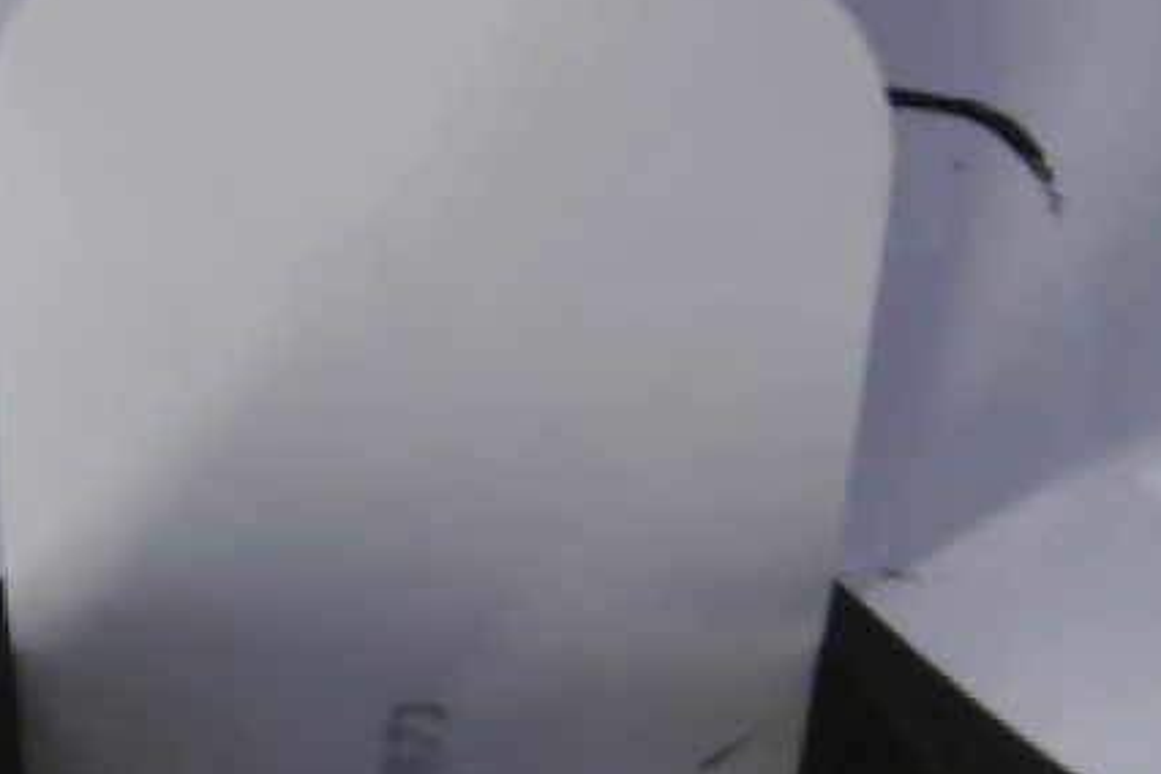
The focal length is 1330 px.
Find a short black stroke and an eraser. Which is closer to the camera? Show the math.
Short black stroke: at (974, 113), depth ≈ 11.6 cm
Eraser: at (426, 442), depth ≈ 9.5 cm
Compare the depths: 9.5 < 11.6
Closer: eraser
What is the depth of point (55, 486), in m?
0.097
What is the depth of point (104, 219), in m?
0.091
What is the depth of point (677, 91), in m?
0.088
